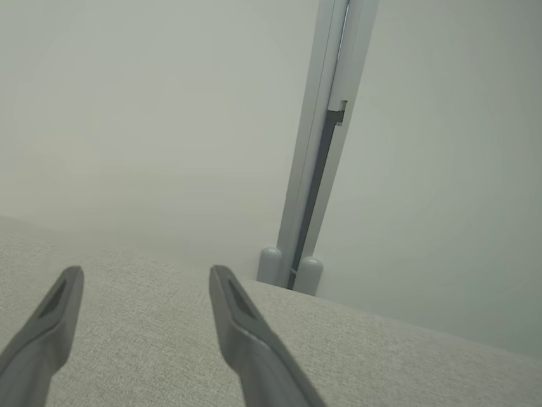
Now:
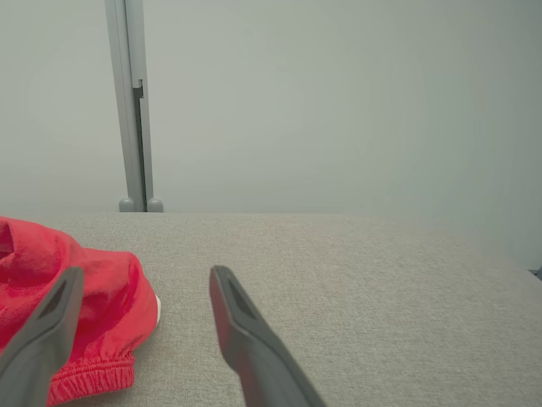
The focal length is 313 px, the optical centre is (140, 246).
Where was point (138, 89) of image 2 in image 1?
[337, 112]
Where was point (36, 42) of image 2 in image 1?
[211, 42]
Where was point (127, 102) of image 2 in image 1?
[314, 128]
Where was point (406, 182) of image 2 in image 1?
out of view
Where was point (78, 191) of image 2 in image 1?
[213, 226]
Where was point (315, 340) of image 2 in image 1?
out of view
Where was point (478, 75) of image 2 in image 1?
out of view
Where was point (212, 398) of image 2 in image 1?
out of view
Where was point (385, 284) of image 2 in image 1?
out of view
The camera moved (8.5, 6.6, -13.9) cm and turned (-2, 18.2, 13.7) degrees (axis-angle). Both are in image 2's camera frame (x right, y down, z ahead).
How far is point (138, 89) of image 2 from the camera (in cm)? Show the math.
Same point in image 1: (337, 112)
Lens distortion: small
Without the rotation = (337, 112) rotated by (2, -18.2, -13.7) degrees = (188, 88)
Shift in x = 188 - 138 = 50 px
Pixels from centre = 188 - 140 = 48 px
Depth = (focal length * move right - pixels from centre * move ahead) / shift = (313 * 8.5 - 48 * (-13.9)) / 50 = (2660.5 - (-667.2)) / 50 = 3327.7 / 50 = 66.6 cm
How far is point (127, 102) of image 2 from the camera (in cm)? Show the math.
Same point in image 1: (314, 128)
Lens distortion: small
Without the rotation = (314, 128) rotated by (2, -18.2, -13.7) degrees = (173, 104)
Shift in x = 173 - 127 = 46 px
Pixels from centre = 173 - 140 = 33 px
Depth = (focal length * move right - pixels from centre * move ahead) / shift = (313 * 8.5 - 33 * (-13.9)) / 46 = (2660.5 - (-458.7)) / 46 = 3119.2 / 46 = 67.8 cm
